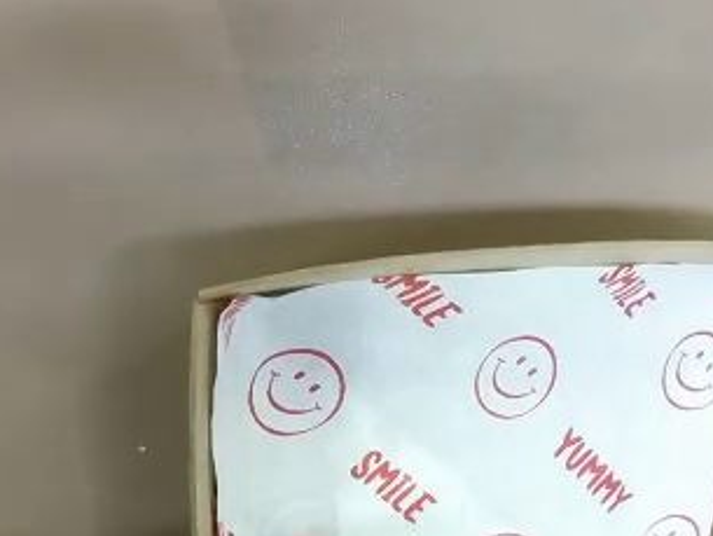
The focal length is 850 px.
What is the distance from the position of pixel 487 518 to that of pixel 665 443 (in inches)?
1.79

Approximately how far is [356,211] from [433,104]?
0.025 metres

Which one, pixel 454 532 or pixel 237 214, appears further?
pixel 454 532

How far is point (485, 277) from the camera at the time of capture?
0.163 meters

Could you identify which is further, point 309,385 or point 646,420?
point 646,420

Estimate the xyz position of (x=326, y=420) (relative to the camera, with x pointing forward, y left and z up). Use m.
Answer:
(0.162, 0.006, -0.029)

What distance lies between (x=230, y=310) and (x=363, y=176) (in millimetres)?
34

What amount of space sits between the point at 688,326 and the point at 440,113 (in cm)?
7.4

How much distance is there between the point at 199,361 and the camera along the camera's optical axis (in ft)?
0.455

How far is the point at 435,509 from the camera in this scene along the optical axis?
173 millimetres

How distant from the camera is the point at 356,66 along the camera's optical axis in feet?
0.491

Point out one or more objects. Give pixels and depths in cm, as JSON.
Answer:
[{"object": "empty box", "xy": [206, 476], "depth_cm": 14.1}]

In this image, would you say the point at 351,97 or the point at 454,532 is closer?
the point at 351,97

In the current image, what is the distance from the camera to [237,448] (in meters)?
0.159

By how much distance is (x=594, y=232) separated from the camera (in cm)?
16.7

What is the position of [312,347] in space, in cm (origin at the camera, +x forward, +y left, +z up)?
(15.8, 0.8, -1.5)

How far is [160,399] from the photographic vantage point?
15.4cm

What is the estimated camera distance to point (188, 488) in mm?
159
